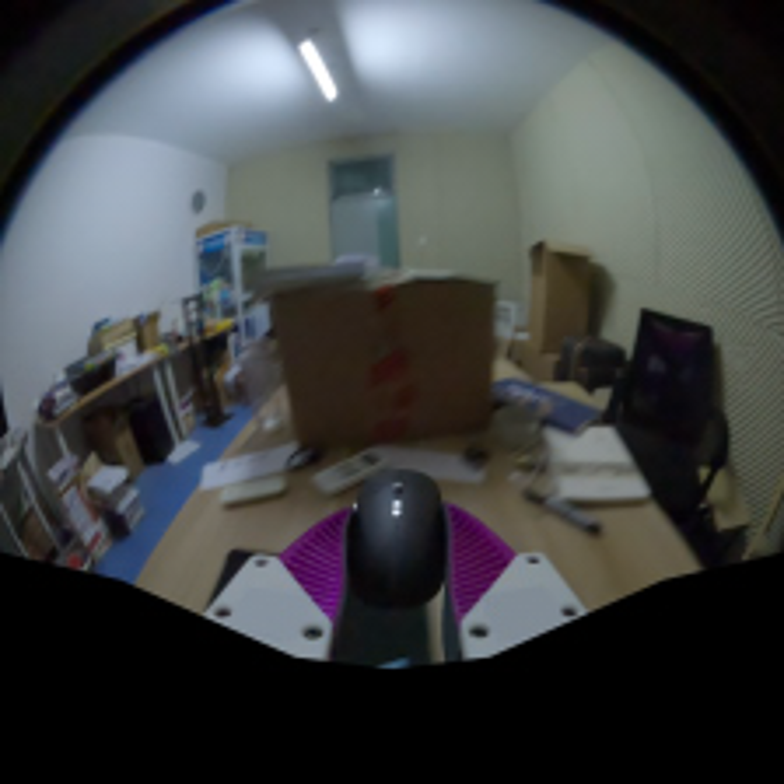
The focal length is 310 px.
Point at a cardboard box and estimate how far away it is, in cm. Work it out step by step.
Position in the image: (407, 358)
Endpoints: (283, 372), (492, 350)
Size in pixels = √((492 − 283)² + (372 − 350)²) = 210 px
Real size ≈ 38.8 cm
Distance = focal length × real size ÷ size in pixels = 310 × 38.8 ÷ 210 = 57.3 cm
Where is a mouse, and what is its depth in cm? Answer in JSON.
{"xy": [397, 544], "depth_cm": 12.2}
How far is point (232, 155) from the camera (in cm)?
276.7
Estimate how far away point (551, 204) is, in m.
2.250
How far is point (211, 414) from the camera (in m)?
2.279
